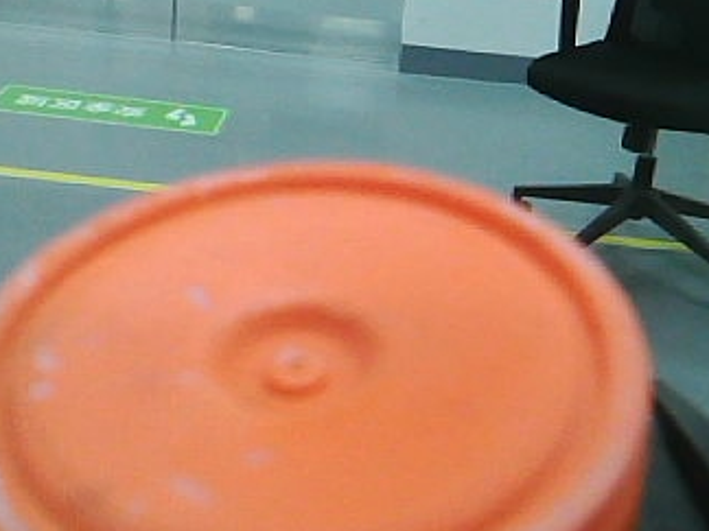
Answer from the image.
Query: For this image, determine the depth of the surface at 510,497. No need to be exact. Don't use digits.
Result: Seven centimetres
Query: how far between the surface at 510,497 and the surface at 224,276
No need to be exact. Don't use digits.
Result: Three centimetres
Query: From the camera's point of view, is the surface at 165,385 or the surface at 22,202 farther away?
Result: The surface at 22,202
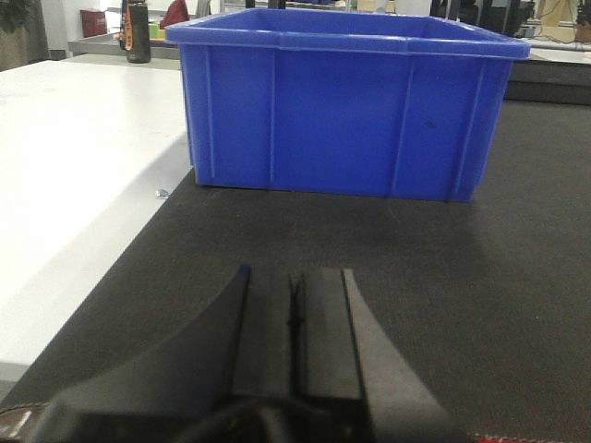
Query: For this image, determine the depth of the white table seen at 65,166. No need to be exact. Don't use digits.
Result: Sixty-three centimetres
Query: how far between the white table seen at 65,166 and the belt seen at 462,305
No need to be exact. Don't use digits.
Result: Fifty-three centimetres
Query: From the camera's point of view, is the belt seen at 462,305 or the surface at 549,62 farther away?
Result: The surface at 549,62
